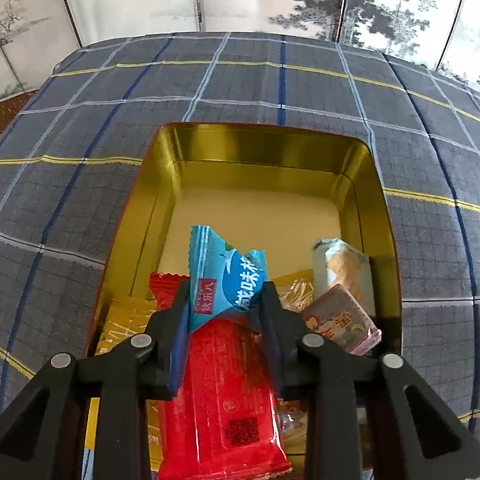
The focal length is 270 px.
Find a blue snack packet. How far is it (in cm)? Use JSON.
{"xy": [228, 282], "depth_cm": 10.8}
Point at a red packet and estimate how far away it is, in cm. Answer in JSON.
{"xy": [228, 397], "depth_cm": 10.1}
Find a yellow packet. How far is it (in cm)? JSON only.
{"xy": [122, 326], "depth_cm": 13.6}
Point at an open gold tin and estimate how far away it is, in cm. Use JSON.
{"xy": [263, 146], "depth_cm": 22.2}
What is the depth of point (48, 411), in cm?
4.3
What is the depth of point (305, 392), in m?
0.064
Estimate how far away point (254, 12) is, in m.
0.731
